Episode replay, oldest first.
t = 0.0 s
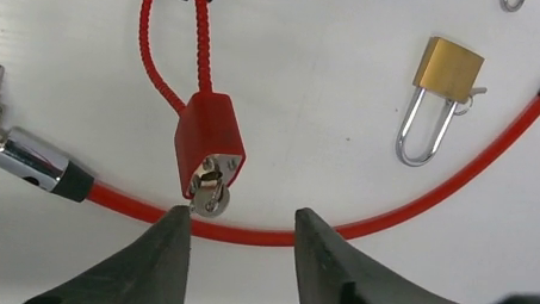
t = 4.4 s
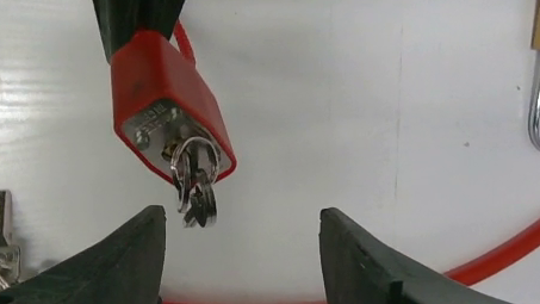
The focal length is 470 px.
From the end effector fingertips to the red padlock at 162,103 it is 5.6 centimetres.
